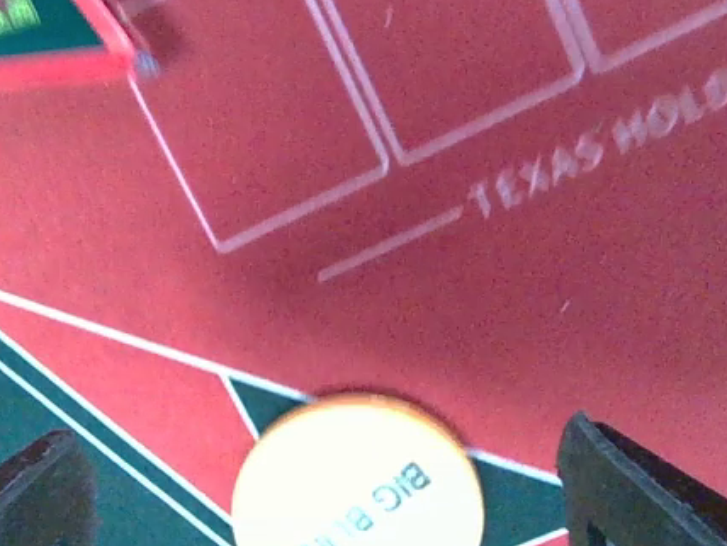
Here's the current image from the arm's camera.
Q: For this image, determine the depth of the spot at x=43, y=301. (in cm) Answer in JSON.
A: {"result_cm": 12.3}
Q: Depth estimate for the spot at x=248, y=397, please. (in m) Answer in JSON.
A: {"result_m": 0.129}
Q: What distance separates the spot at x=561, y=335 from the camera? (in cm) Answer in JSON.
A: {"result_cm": 12.7}
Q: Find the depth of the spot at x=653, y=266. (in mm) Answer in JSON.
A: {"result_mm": 125}
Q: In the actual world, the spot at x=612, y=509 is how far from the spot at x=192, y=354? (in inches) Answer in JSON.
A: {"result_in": 3.0}
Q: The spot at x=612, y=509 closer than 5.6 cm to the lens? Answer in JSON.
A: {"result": false}
